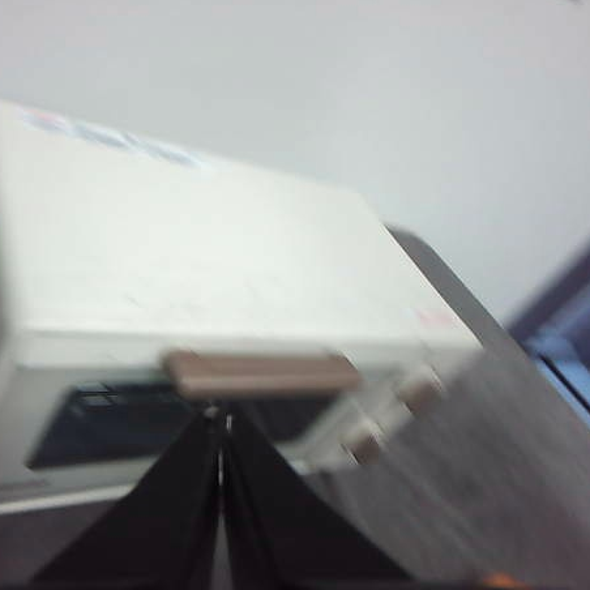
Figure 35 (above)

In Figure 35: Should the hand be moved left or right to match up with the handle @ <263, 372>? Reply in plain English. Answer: With the gripper as reference, the handle @ <263, 372> sits to the right.
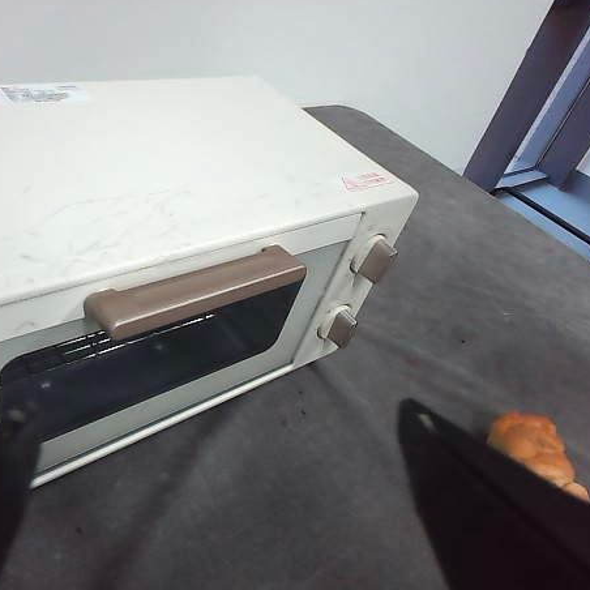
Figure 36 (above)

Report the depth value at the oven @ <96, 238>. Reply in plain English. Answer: The estimated depth of the oven @ <96, 238> from the camera is 12.0 inches.
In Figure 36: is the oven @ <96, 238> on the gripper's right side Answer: No.
